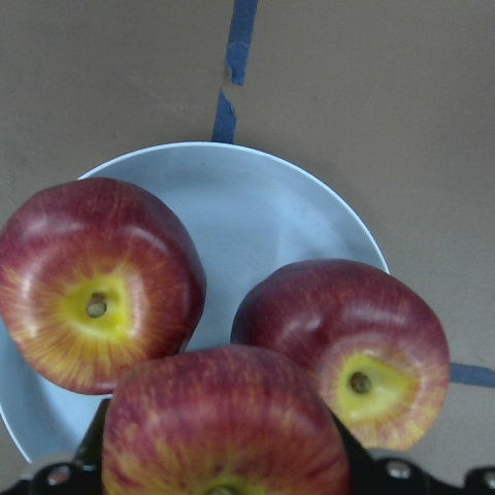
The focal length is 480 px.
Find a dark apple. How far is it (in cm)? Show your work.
Pixel: (229, 420)
Opposite edges: (105, 419), (332, 419)
Apparent size = 332 − 105 = 227 px
Actual size ≈ 5.5 cm
Distance from the camera = focal length × actual size ÷ apparent size = 480 × 5.5 ÷ 227 = 11.6 cm
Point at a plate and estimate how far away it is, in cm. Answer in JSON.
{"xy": [257, 213], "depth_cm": 21.5}
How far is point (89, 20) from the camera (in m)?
0.207
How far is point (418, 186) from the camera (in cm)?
22.3
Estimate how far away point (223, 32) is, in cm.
21.0
